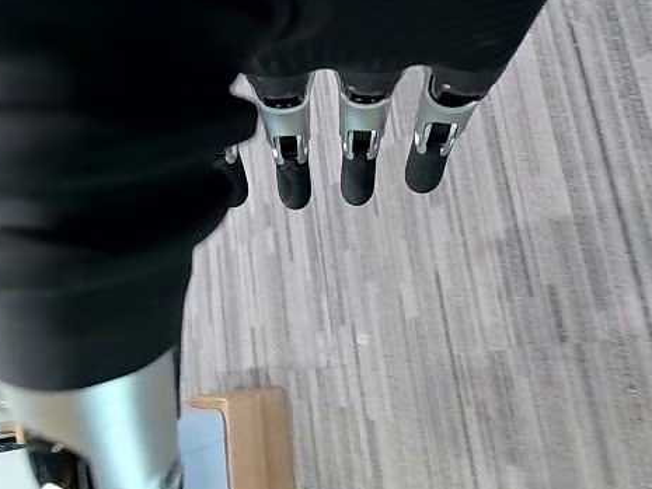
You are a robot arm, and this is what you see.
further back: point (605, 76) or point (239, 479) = point (239, 479)
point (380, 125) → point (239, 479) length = 95.6 cm
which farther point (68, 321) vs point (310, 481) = point (310, 481)
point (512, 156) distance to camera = 59.3 cm
